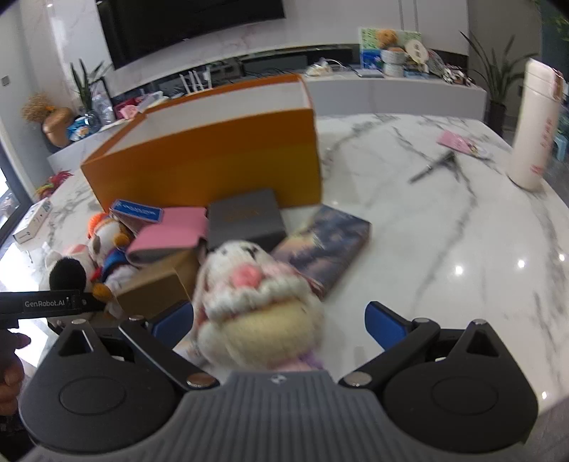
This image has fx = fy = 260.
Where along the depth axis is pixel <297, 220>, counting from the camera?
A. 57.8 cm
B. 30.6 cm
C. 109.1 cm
B. 30.6 cm
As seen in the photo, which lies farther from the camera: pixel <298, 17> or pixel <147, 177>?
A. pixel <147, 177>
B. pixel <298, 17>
B. pixel <298, 17>
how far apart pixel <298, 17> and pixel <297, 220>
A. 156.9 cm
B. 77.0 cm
A. 156.9 cm
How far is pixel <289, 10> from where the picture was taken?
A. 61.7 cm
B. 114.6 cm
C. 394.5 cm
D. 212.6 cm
B. 114.6 cm
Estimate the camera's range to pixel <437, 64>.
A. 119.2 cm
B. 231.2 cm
A. 119.2 cm
